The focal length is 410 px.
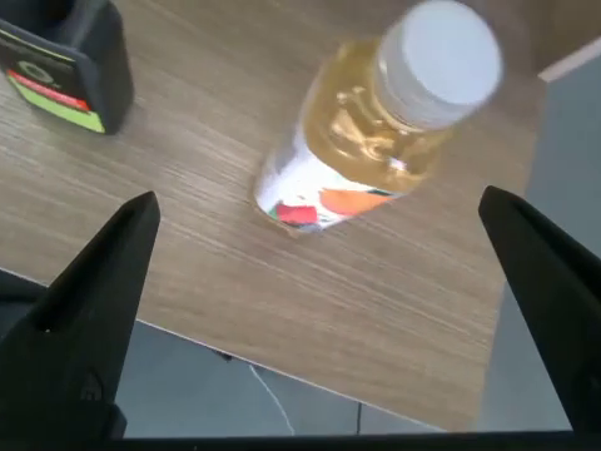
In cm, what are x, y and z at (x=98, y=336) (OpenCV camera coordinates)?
(-4.0, 2.2, 7.7)

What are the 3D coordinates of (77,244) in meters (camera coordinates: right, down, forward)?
(-0.144, 0.012, 0.253)

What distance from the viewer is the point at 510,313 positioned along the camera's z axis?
4.065ft

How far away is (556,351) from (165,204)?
24.0 centimetres

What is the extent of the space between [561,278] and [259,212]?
228mm

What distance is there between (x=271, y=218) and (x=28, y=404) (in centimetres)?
23.6

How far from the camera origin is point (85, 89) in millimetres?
219

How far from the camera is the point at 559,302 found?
88 mm

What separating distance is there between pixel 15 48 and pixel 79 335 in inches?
8.03

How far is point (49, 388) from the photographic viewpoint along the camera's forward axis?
6.1cm

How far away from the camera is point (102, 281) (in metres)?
0.082

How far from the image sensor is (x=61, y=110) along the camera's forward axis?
9.88 inches

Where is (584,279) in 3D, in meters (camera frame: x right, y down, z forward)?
(0.059, 0.011, 0.087)

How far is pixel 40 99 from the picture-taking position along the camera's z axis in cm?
24.7

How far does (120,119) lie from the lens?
0.267 metres

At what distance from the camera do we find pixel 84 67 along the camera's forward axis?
0.663 ft
